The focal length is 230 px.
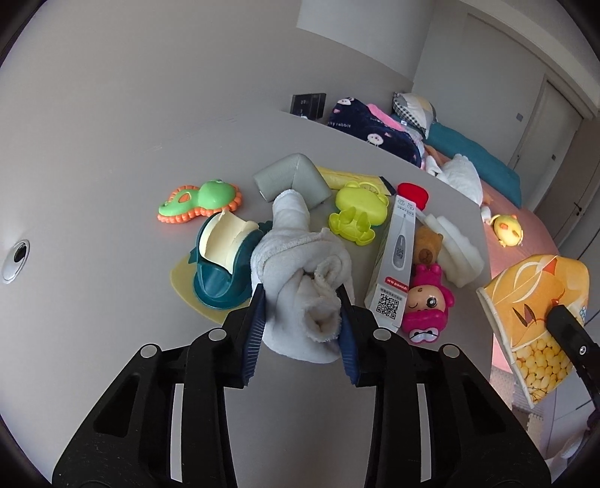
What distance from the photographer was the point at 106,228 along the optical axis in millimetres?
168

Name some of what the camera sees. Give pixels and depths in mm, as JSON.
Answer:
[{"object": "crumpled white cloth", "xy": [300, 270], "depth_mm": 110}, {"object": "thermometer box", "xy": [394, 270], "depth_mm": 167}, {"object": "grey foam elbow", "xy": [293, 176], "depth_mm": 224}, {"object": "yellow frog mould", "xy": [356, 229], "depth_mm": 215}, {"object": "pink doll", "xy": [428, 304], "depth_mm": 141}, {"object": "green frog toy", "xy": [202, 198], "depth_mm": 186}]

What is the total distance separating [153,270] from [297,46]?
53.5 cm

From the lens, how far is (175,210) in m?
0.178

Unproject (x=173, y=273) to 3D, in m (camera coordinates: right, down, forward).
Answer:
(-0.099, 0.026, 0.158)

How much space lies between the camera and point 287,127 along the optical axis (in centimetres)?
41.0

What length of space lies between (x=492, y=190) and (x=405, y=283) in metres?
1.909

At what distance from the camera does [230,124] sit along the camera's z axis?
38.6cm

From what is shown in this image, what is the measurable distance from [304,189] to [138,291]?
176 millimetres

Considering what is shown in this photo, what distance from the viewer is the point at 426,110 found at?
1.496m

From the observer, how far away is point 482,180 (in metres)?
1.426

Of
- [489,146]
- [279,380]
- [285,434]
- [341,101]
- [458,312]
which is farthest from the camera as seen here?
[489,146]

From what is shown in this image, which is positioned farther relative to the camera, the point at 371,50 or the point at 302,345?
the point at 371,50

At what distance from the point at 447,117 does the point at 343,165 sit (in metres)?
2.843

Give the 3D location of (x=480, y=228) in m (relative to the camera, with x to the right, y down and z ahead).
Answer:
(0.298, -0.018, 0.302)

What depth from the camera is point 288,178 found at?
0.224 m

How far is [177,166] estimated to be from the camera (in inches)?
10.16

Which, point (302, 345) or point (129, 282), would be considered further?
point (129, 282)
